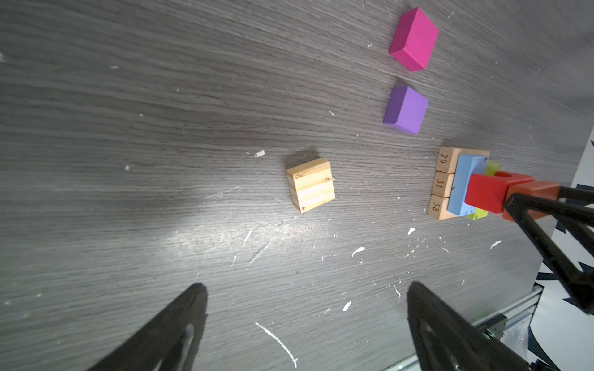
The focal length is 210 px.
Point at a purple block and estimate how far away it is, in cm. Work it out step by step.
Position in the image: (407, 104)
Edges: (388, 103), (424, 115)
Apparent span = √((424 − 388)² + (115 − 103)²) = 38 px
True span ≈ 3.3 cm
Depth = focal length × true span / apparent span = 210 × 3.3 / 38 = 18.2 cm
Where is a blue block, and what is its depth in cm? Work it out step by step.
Position in the image: (471, 163)
Edges: (460, 215), (474, 154)
Apparent span = √((474 − 460)² + (215 − 154)²) = 63 px
True span ≈ 6.1 cm
Depth = focal length × true span / apparent span = 210 × 6.1 / 63 = 20.3 cm
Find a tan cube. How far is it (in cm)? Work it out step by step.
Position in the image: (308, 176)
Edges: (305, 163), (319, 205)
Apparent span = √((319 − 305)² + (205 − 163)²) = 44 px
True span ≈ 3.1 cm
Depth = focal length × true span / apparent span = 210 × 3.1 / 44 = 14.8 cm
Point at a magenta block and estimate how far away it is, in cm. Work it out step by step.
Position in the image: (417, 32)
Edges: (396, 32), (434, 46)
Apparent span = √((434 − 396)² + (46 − 32)²) = 40 px
True span ≈ 3.3 cm
Depth = focal length × true span / apparent span = 210 × 3.3 / 40 = 17.3 cm
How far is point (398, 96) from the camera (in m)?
0.17
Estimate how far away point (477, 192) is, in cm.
20.6
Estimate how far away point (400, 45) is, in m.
0.16
